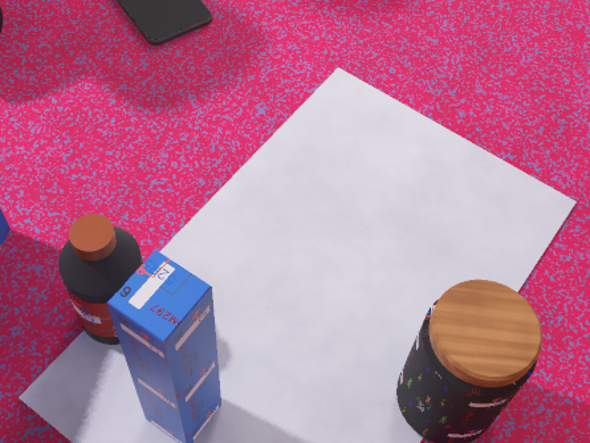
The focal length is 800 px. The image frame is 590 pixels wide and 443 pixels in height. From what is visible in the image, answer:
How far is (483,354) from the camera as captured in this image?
1.629ft

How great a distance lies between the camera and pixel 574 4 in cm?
86.5

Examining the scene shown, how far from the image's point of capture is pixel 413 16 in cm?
84.4

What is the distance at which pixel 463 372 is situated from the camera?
0.492 m

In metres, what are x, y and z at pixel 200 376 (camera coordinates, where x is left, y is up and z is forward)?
(0.061, -0.100, 0.515)

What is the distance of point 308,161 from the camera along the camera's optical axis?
73.3 centimetres

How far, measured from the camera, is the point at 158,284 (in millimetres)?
439

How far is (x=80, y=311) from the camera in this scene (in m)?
0.589

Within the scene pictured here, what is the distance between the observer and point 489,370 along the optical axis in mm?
491

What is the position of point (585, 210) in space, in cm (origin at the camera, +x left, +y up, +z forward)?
(-26.2, 1.0, 72.3)

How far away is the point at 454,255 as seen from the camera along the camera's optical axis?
68.8 cm
